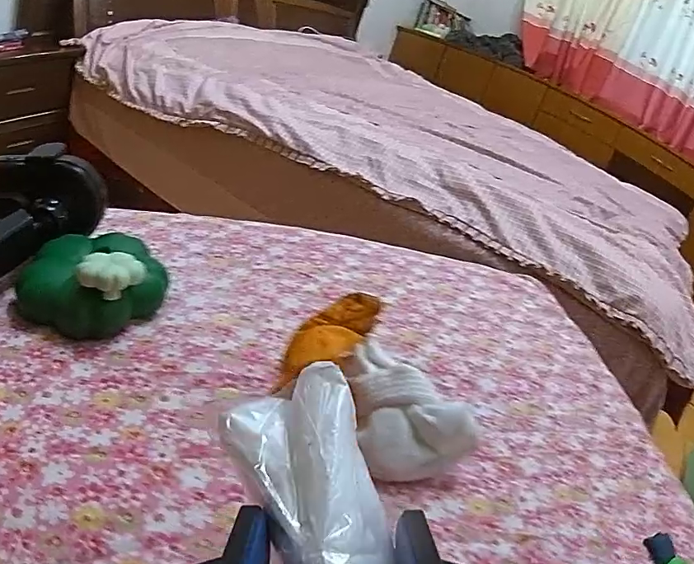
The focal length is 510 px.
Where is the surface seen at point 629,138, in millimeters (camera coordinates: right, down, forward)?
(1683, -954, 2670)

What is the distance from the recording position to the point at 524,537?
216 mm

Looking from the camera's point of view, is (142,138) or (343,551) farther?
(142,138)

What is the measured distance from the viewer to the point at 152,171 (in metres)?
1.330

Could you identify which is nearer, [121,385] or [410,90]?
[121,385]

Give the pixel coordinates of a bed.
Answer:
(386, 128)

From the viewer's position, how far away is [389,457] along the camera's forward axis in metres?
0.218

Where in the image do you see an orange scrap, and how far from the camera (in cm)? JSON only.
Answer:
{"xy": [333, 334], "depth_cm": 24.8}

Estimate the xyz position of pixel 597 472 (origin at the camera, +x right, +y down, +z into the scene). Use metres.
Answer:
(0.157, 0.110, 0.270)

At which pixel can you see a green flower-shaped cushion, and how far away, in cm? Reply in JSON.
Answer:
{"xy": [94, 284], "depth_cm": 24.4}

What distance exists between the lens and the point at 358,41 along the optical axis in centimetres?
312.7

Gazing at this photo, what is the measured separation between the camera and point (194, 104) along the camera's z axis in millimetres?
1211

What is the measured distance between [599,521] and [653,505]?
56 millimetres

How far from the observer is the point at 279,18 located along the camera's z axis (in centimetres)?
235.9

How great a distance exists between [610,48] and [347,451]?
3583 millimetres

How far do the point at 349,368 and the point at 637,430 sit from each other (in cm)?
23.2

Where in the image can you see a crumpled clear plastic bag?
(316,499)

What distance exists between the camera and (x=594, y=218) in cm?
108.4

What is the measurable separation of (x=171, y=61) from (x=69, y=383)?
4.791 feet

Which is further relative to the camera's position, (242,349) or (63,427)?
(242,349)

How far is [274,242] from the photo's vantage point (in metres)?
0.395
